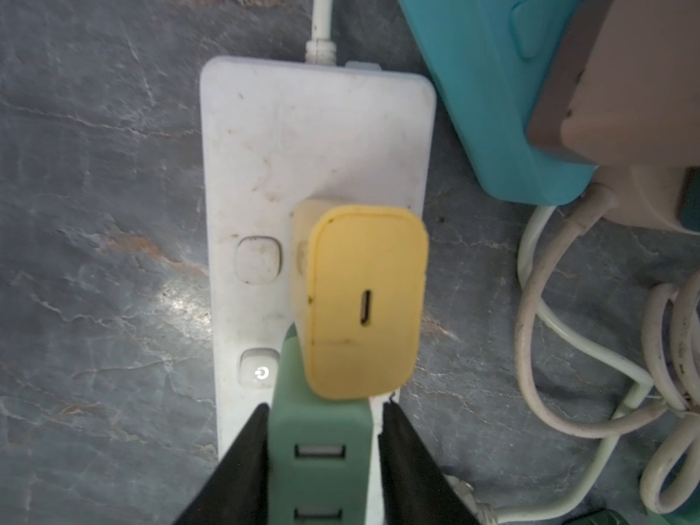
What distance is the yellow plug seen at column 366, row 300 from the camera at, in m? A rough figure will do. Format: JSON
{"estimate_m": 0.07}
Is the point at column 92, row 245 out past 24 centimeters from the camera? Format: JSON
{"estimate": false}
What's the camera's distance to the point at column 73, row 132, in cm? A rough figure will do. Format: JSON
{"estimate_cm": 11}
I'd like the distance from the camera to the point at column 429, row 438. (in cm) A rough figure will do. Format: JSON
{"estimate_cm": 18}
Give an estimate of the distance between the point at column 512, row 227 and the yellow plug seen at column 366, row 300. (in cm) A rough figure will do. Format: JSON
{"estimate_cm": 12}
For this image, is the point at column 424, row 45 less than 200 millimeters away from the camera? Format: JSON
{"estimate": true}
